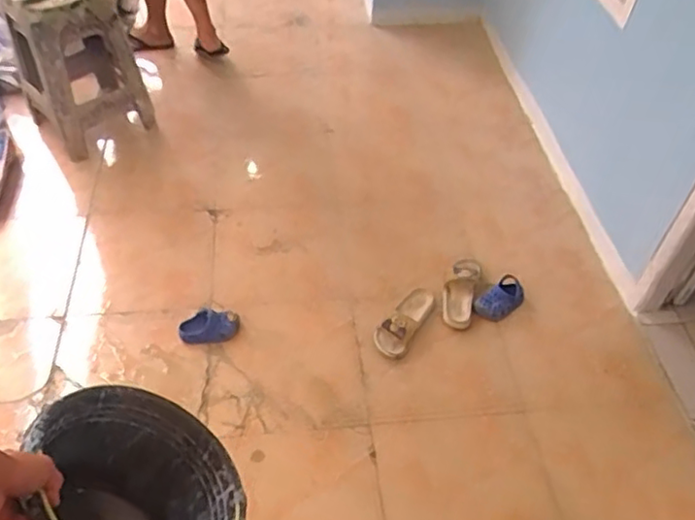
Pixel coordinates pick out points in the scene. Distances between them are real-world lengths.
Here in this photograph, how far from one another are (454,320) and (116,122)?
5.100 ft

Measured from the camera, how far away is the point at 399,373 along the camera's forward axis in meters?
1.65

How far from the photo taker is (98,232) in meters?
2.07

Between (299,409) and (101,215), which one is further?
(101,215)

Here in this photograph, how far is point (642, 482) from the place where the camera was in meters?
1.43

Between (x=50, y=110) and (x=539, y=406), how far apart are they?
6.083 ft

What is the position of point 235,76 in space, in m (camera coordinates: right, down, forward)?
(-0.476, -0.781, 2.645)

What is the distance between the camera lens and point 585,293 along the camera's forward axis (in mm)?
1809

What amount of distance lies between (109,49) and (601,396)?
2.02 m

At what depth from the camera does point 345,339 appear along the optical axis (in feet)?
5.70

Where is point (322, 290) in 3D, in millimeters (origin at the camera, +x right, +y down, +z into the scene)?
(-74, 91, 1857)

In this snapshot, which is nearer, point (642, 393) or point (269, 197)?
point (642, 393)

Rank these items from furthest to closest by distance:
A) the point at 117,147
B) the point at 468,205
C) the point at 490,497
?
1. the point at 117,147
2. the point at 468,205
3. the point at 490,497

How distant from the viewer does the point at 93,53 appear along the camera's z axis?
2.40 metres

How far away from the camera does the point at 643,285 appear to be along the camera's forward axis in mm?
1752

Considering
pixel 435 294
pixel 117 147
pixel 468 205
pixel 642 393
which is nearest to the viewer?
pixel 642 393

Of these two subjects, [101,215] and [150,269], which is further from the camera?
[101,215]

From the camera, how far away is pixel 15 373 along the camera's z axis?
64.68 inches

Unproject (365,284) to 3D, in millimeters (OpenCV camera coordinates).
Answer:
(54, 74, 1857)

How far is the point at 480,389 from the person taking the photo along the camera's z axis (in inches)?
63.74

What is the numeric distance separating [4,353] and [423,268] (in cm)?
119.9

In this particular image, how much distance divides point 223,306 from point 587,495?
107.3 centimetres

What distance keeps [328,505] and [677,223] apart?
1.13 metres
